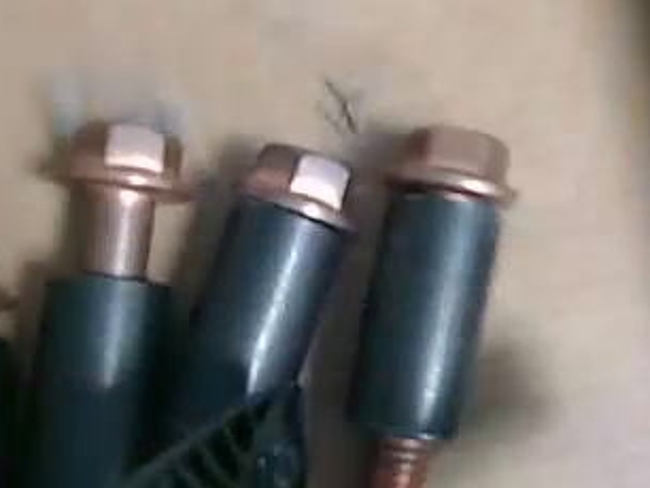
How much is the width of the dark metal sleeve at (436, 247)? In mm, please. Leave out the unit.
18
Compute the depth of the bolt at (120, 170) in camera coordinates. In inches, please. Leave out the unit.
5.7
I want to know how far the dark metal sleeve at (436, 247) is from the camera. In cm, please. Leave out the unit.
14.4
